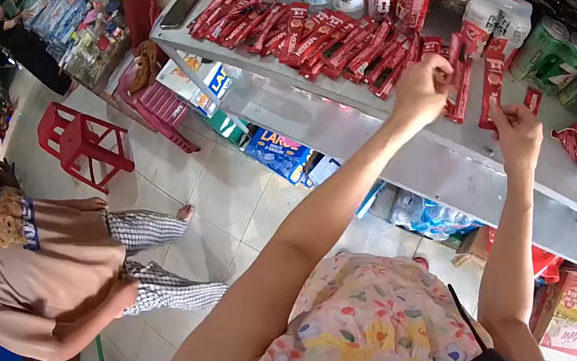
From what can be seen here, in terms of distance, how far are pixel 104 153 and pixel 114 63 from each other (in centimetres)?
75.0

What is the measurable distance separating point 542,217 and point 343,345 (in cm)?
92.2

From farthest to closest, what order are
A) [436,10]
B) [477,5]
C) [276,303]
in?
1. [436,10]
2. [477,5]
3. [276,303]

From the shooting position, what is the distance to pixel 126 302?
74.0cm

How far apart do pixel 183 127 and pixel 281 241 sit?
1.491 meters

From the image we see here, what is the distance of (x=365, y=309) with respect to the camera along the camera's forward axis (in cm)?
23.7

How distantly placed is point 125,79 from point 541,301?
2.315 metres

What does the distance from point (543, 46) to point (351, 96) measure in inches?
13.35

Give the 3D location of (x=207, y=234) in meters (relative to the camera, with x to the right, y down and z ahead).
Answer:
(-0.480, 0.306, 1.627)

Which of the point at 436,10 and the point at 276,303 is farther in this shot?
the point at 436,10

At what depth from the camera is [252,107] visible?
979 millimetres

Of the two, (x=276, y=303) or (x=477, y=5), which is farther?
(x=477, y=5)

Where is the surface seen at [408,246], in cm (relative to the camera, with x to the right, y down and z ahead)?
(56.3, 32.1, 128.6)

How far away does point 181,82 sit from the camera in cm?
94.0

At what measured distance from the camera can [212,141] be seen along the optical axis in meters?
1.648

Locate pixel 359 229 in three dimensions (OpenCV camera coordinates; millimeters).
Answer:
(328, 230, 1325)

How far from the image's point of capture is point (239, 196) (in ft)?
5.227

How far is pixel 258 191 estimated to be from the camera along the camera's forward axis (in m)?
1.525

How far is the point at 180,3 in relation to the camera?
0.647 m

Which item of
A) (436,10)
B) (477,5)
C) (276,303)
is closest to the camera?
(276,303)

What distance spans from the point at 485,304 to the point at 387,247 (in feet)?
3.332

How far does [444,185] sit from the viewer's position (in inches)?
30.95
